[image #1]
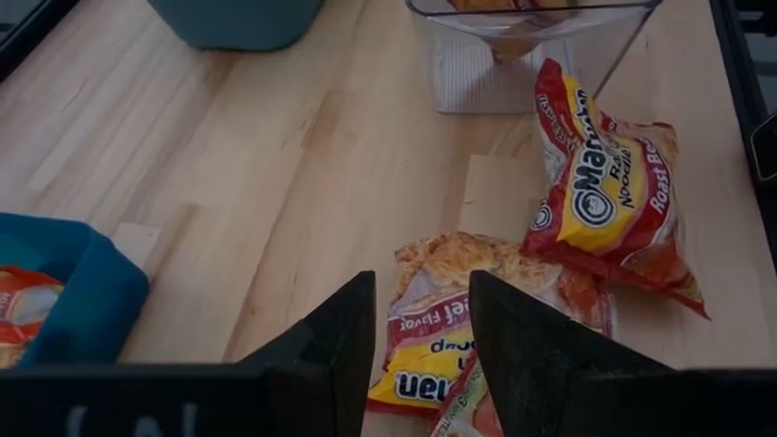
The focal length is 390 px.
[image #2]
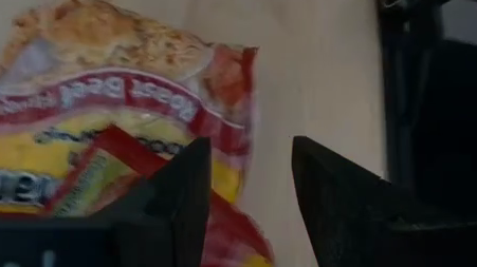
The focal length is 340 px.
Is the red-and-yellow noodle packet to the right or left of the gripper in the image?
left
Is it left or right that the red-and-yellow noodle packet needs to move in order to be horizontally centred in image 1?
left
